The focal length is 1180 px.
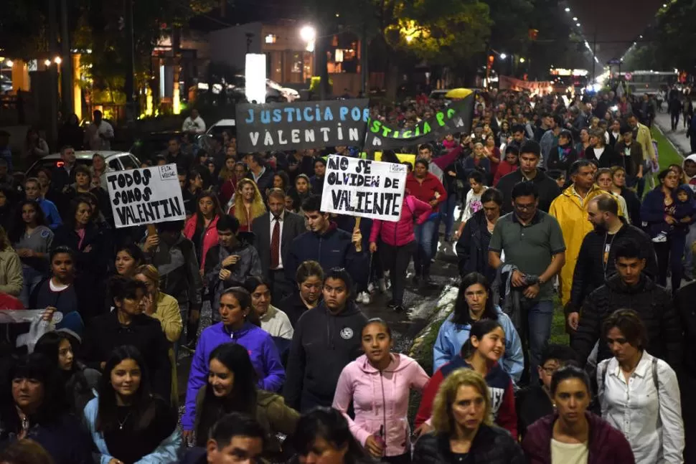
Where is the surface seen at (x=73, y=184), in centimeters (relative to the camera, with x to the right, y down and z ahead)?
(-374, -65, 1614)

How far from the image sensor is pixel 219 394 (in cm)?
614

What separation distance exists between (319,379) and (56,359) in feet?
5.23

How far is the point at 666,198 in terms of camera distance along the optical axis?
1335cm

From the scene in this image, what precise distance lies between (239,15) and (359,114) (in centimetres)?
6301

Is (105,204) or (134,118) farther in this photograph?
(134,118)

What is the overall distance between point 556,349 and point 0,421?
10.3 feet

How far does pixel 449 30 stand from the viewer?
6309 centimetres

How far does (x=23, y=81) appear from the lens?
47.8 meters

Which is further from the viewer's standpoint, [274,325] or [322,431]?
[274,325]

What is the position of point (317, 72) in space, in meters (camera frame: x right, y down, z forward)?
(-2.00, -10.51, 77.81)

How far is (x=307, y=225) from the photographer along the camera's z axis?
36.4 ft

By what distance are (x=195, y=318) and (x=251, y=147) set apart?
4.24 meters

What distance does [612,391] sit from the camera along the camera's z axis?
21.0 feet

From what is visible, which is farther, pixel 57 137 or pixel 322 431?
pixel 57 137

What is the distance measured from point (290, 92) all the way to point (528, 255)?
5704 centimetres

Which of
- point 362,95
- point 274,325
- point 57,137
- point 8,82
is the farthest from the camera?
point 8,82

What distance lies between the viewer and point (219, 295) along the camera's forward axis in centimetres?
1067

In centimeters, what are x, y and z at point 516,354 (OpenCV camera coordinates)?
(104, 75, 728)

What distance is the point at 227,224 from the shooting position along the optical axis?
35.3 ft

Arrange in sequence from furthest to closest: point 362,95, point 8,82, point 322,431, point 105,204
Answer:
point 8,82 > point 362,95 > point 105,204 > point 322,431

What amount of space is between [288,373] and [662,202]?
7.18 metres

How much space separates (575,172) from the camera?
12141mm
